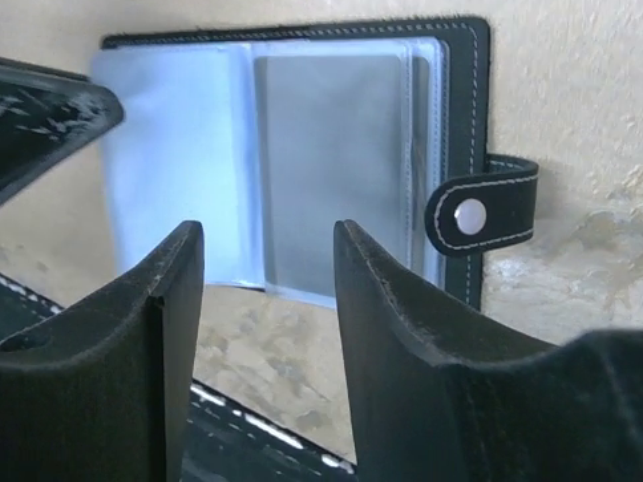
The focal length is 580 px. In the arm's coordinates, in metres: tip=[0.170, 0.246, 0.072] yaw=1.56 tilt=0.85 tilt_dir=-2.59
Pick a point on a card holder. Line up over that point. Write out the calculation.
Card holder: at (299, 126)
Going straight down, the gripper lands at: (353, 189)
Gap right in the picture ~ -0.020 m
Gap up in the picture ~ 0.020 m
Picture right, in the arm's axes = (cos(yaw), sin(yaw)) = (cos(1.56), sin(1.56)) = (0.011, 1.000)
Picture up, in the arm's axes = (-sin(yaw), cos(yaw)) = (-1.000, 0.011)
Move = gap right * picture right + gap up * picture up = -0.020 * (0.011, 1.000) + 0.020 * (-1.000, 0.011) = (-0.020, -0.020) m
Target = tip + move = (0.170, 0.246) + (-0.020, -0.020) = (0.150, 0.226) m
Length of the move = sqrt((-0.020)**2 + (-0.020)**2) = 0.028 m
Lined up before moving (within 0.02 m)? 0.028 >= 0.02, so no
